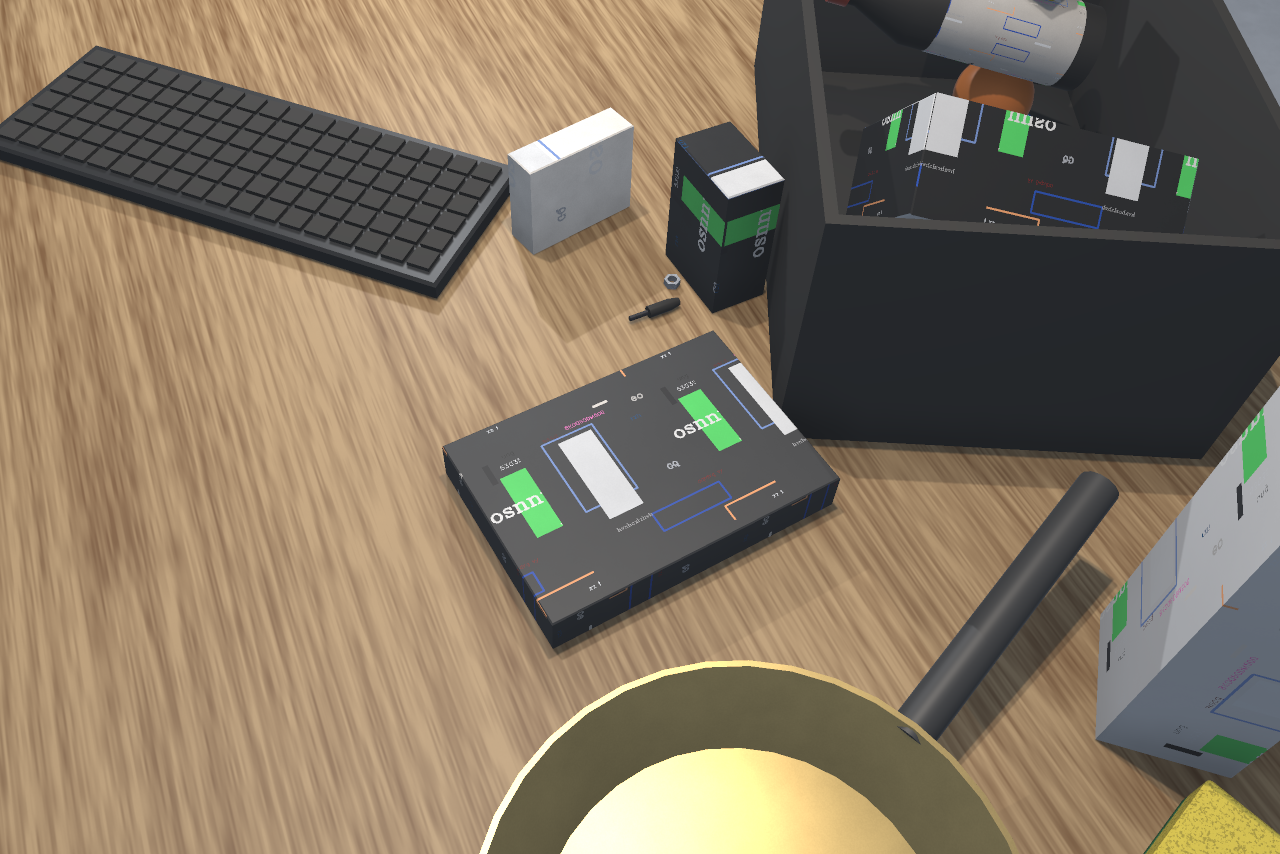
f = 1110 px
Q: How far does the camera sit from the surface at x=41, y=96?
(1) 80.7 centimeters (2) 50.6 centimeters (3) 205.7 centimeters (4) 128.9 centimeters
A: 1
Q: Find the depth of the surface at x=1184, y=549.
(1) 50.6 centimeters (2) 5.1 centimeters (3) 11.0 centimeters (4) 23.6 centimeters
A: 1
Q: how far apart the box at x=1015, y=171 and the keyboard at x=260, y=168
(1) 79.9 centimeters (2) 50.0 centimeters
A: 2
